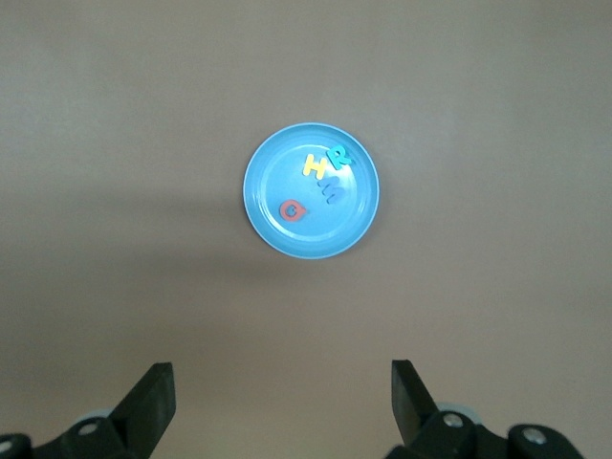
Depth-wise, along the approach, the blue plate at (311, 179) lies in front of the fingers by 15.9 in.
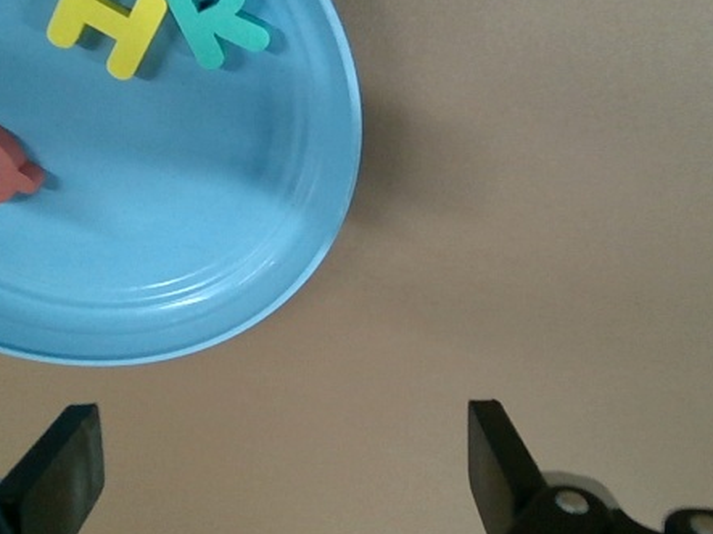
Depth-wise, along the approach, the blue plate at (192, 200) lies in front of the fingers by 3.0 in.
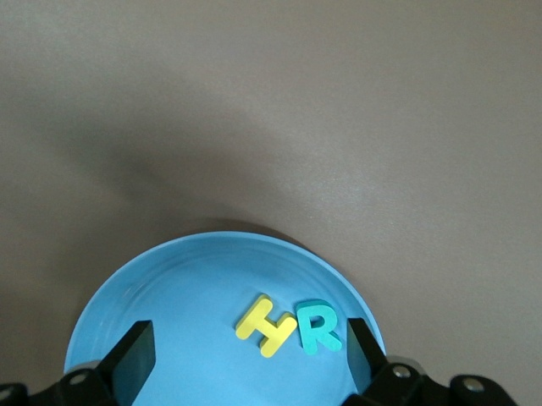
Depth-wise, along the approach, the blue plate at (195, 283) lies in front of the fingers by 1.9 in.
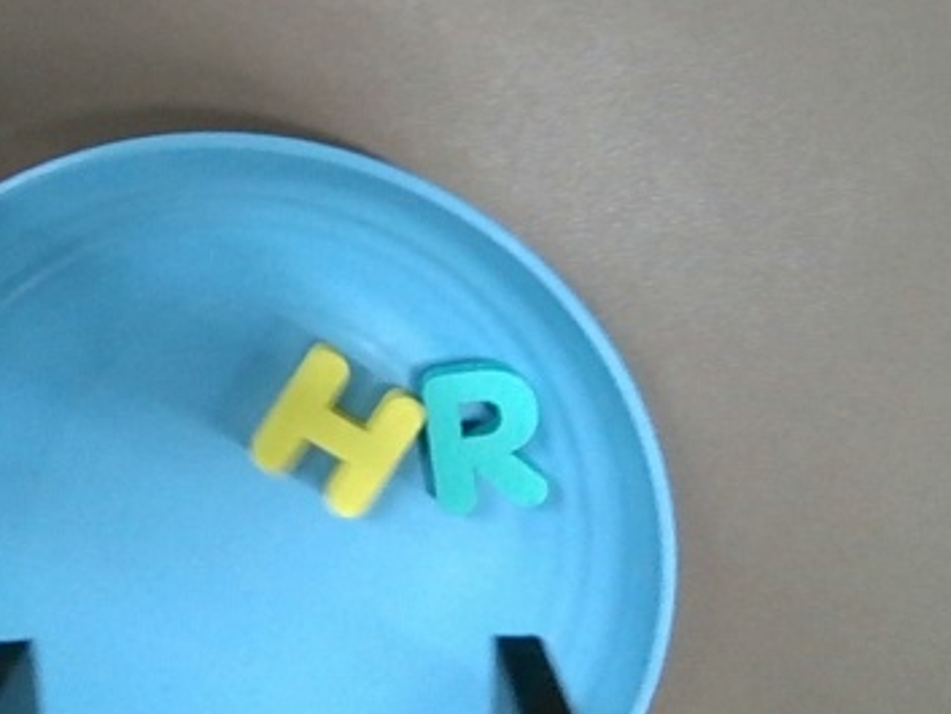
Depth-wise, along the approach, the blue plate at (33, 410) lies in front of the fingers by 3.2 in.
